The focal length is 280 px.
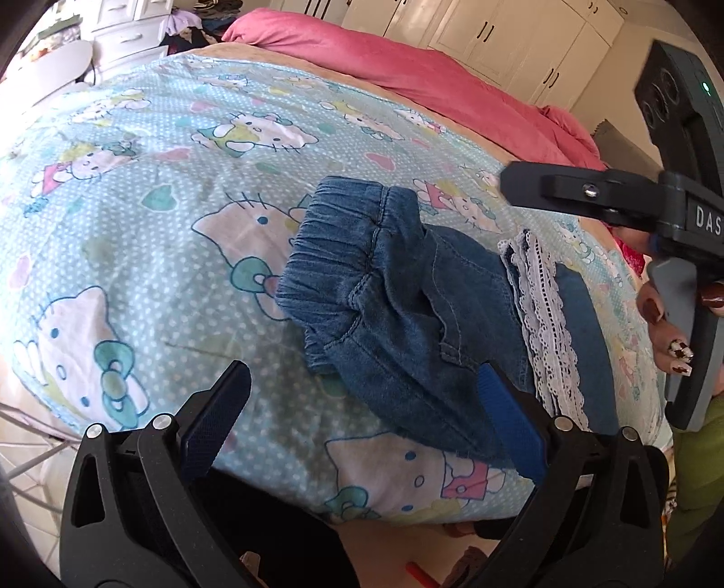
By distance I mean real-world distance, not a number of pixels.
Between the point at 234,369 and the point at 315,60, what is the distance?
0.770 m

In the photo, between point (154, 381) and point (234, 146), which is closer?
point (154, 381)

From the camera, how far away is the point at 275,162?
225 mm

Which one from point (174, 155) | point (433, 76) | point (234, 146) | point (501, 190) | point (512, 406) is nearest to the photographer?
point (512, 406)

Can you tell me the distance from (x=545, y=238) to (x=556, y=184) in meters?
0.364

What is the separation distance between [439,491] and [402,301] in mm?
116

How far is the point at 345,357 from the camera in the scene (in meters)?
0.116

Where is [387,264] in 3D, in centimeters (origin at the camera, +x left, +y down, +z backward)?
(-1.1, -1.1, -12.1)

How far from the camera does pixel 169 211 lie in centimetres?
14.7

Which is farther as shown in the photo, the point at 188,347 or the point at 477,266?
the point at 477,266

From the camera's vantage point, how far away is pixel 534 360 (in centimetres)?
17.0

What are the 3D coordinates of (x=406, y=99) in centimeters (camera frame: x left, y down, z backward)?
(-11.3, -48.4, -58.6)

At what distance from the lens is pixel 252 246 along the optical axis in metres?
0.153

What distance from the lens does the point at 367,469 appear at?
119 millimetres

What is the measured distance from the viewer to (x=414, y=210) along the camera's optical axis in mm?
144

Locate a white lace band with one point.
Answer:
(548, 317)

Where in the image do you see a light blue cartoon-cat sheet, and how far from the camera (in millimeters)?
(136, 226), 132 millimeters

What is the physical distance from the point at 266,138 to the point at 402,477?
0.306m

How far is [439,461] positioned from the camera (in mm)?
133
